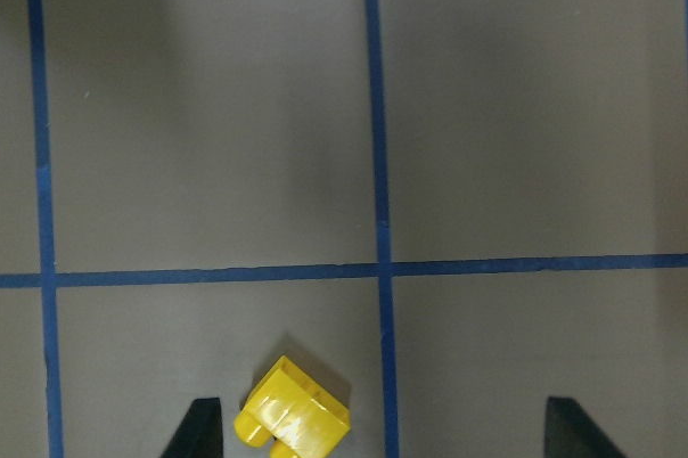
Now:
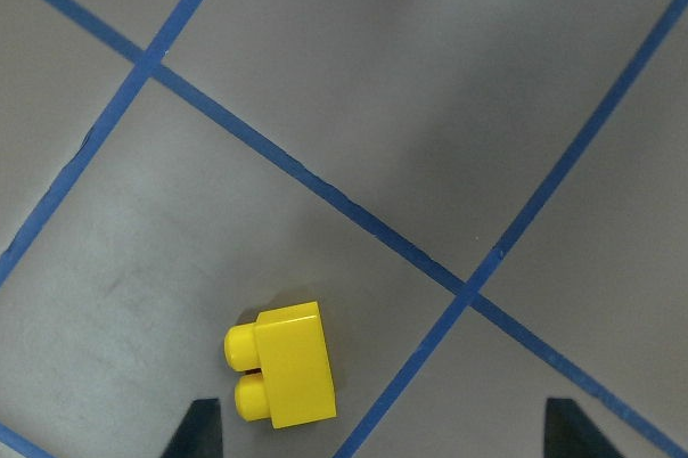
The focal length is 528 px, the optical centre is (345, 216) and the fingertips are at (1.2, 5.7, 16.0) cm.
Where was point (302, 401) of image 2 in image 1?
[320, 436]
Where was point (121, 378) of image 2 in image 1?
out of view
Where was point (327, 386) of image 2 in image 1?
[327, 414]
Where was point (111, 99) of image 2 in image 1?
[42, 322]
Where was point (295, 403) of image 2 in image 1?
[316, 441]
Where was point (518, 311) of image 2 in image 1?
[429, 254]
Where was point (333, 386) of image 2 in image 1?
[340, 406]
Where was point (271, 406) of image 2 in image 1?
[301, 454]
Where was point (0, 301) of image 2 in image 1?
out of view
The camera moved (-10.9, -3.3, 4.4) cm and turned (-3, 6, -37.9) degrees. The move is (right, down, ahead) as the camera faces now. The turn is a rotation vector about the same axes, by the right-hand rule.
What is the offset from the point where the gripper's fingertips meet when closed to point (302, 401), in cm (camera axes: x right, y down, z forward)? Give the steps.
Match in image 1: (320, 436)
Lens distortion: small
With the camera's turn undone = (320, 436) rotated by (3, -6, 37.9) degrees = (146, 332)
Disparity in x = 146 - 302 = -156 px
Pixels from centre = 146 - 345 = -199 px
Depth = (focal length * move right - pixels from centre * move ahead) / disparity = (528 * (-10.9) - (-199) * 4.4) / (-156) = (-5755.2 - (-875.6)) / (-156) = -4879.6 / (-156) = 31.3 cm
Right of the camera = (x - centre x) * depth / focal length = (302 - 345) * 31.3 / 528 = -2.5 cm
Down from the camera = (y - centre y) * depth / focal length = (401 - 216) * 31.3 / 528 = 11.0 cm
Offset = (right, down, depth) - fingertips = (-2.5, 11.0, 31.3) - (1.2, 5.7, 16.0) = (-3.7, 5.3, 15.3) cm
If I closed now, would that point be between the fingertips? no
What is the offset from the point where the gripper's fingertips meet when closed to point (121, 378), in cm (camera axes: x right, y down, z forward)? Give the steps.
Match in image 1: out of view, so can't triangulate
Depth ≈ 32.6 cm
Right of the camera = (x - centre x) * depth / focal length = (121 - 345) * 32.6 / 528 = -13.8 cm
Down from the camera = (y - centre y) * depth / focal length = (378 - 216) * 32.6 / 528 = 10.0 cm
Offset = (right, down, depth) - fingertips = (-13.8, 10.0, 32.6) - (1.2, 5.7, 16.0) = (-15.0, 4.3, 16.6) cm
If I closed now, would that point be between the fingertips? no
